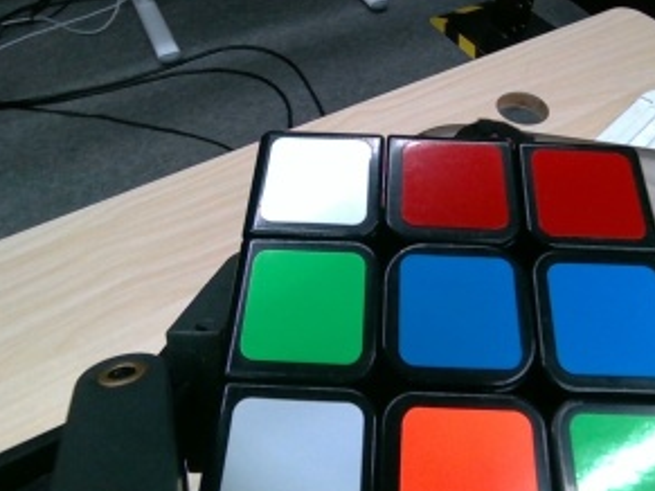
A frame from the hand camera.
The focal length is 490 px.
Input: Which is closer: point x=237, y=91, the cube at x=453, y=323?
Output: the cube at x=453, y=323
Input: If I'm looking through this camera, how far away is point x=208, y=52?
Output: about 165 cm
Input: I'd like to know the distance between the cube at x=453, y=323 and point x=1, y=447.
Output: about 32 cm
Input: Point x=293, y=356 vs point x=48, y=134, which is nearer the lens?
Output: point x=293, y=356
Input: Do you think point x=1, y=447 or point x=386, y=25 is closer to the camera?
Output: point x=1, y=447
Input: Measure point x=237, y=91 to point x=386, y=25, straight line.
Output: about 60 cm
